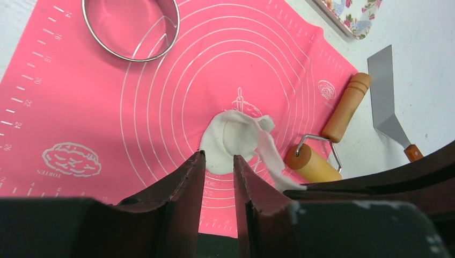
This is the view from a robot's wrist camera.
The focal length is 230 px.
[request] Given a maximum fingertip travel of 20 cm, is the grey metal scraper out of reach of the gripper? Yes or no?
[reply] yes
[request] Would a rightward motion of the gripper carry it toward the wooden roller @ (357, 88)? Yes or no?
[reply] yes
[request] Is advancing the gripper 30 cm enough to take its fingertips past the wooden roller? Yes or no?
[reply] yes
